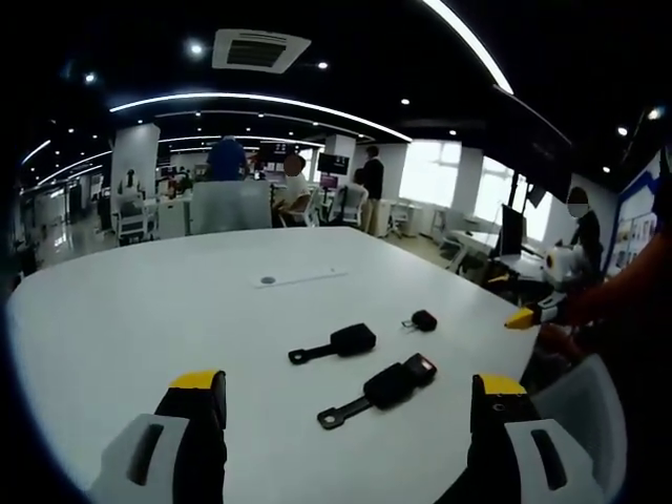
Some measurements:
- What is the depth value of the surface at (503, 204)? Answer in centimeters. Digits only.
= 70.9
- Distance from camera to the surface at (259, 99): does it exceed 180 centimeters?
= yes
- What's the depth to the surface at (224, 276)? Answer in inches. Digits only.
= 22.0
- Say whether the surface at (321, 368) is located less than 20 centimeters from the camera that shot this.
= no
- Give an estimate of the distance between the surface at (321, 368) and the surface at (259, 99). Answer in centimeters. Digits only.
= 486.0
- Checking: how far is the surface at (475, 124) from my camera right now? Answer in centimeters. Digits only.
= 286.5
